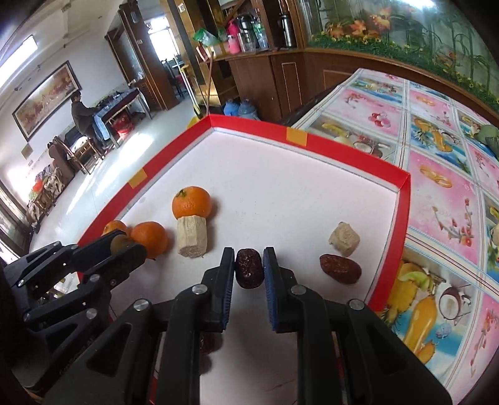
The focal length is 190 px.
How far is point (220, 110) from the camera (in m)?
1.873
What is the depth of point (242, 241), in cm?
15.1
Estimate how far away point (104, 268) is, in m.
0.092
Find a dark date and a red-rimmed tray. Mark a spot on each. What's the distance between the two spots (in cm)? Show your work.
Dark date: pixel (248, 271), depth ≈ 11.0 cm
Red-rimmed tray: pixel (402, 186), depth ≈ 13.6 cm
Difference in the image plane ≈ 15.6 cm
Depth difference = 13.6 − 11.0 = 2.6 cm
Straight-line distance = √(difference in the image plane² + depth difference²) = √(15.6² + 2.6²) = 15.8 cm
